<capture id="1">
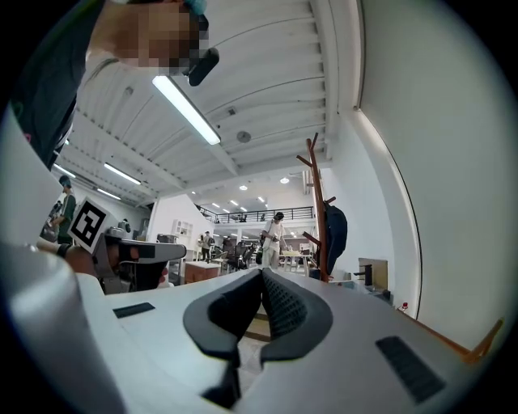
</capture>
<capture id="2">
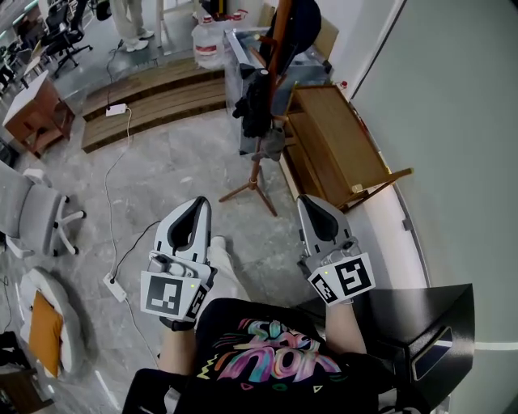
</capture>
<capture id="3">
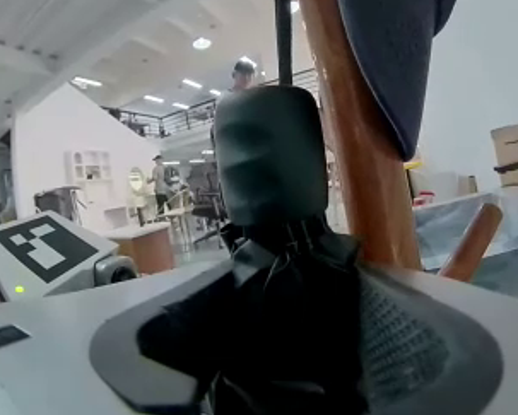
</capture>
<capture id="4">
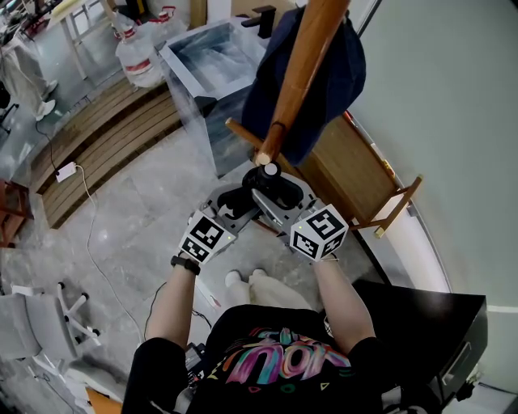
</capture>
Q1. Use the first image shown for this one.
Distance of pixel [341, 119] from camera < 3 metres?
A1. yes

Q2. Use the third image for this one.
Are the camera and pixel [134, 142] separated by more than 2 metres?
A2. yes

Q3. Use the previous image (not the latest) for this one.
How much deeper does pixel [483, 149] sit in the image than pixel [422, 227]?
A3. 0.15 metres

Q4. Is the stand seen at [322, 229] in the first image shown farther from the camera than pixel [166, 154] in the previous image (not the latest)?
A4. no

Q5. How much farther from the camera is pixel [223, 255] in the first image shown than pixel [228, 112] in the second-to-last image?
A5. 3.72 metres

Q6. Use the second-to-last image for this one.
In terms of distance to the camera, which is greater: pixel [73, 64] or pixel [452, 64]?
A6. pixel [73, 64]

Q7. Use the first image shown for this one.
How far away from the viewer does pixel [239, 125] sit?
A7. 1.83 metres

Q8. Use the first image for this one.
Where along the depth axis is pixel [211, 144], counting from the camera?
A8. 1.78 metres

